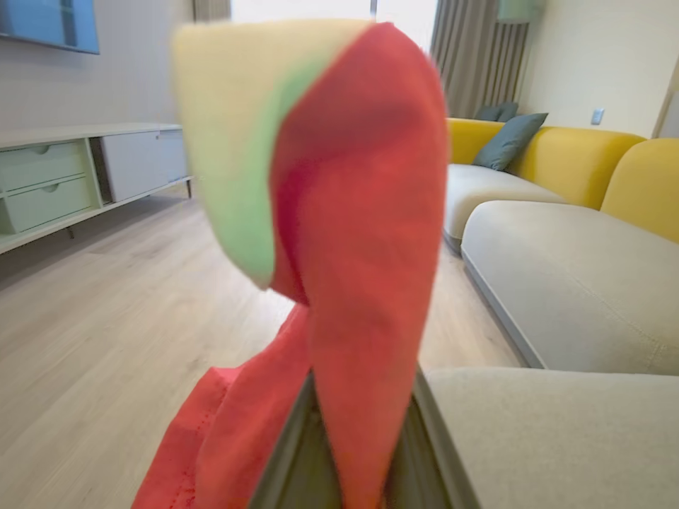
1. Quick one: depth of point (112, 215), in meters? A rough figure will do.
Point (112, 215) sits about 2.23m away.
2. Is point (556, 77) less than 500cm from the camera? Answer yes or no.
yes
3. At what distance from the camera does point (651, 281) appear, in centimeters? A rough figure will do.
72cm, roughly.
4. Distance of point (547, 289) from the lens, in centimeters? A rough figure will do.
Roughly 84cm.
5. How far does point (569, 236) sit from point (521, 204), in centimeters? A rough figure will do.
Just about 42cm.
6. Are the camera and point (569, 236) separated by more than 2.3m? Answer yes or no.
no
